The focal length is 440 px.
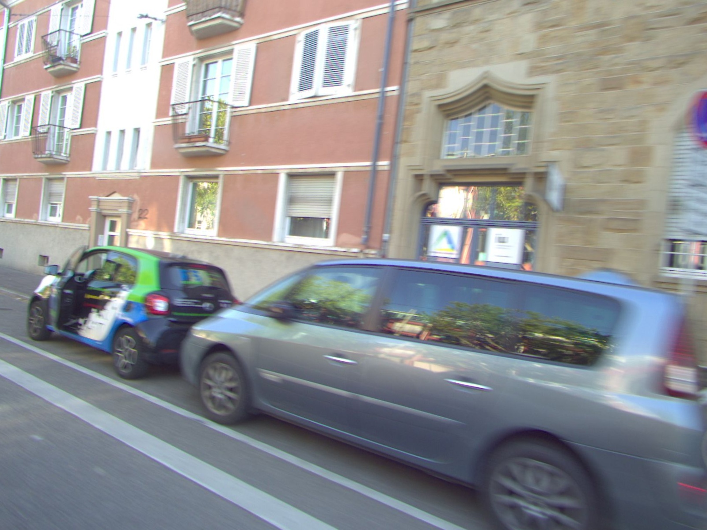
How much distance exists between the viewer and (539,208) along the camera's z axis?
24.0ft

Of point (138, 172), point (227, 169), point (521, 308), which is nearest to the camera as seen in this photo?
point (521, 308)

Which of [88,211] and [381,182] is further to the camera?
[88,211]

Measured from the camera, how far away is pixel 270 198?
10.2m

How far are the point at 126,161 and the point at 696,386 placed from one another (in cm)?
1455

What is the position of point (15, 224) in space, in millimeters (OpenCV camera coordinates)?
(-13171, -1515, 17063)

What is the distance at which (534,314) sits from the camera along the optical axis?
273 cm

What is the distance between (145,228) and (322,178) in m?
6.18

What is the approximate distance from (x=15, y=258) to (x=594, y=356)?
20325mm

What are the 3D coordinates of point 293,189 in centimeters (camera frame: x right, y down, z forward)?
(-138, -166, 1005)

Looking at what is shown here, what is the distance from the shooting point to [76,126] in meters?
15.0

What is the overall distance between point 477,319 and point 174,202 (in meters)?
10.9

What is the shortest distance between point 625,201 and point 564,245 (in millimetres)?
1017

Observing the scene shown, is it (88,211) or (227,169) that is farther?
(88,211)

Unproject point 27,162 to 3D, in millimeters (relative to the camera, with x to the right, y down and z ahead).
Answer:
(-12617, -3815, 16997)

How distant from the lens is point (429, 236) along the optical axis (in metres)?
9.54

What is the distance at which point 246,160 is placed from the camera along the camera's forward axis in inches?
421

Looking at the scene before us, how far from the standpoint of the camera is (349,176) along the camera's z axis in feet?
29.7

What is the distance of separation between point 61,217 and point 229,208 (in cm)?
839

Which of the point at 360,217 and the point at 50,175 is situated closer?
the point at 360,217

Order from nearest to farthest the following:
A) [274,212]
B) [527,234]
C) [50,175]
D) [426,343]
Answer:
[426,343] < [527,234] < [274,212] < [50,175]

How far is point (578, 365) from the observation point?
260 cm

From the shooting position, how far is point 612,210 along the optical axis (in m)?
6.54
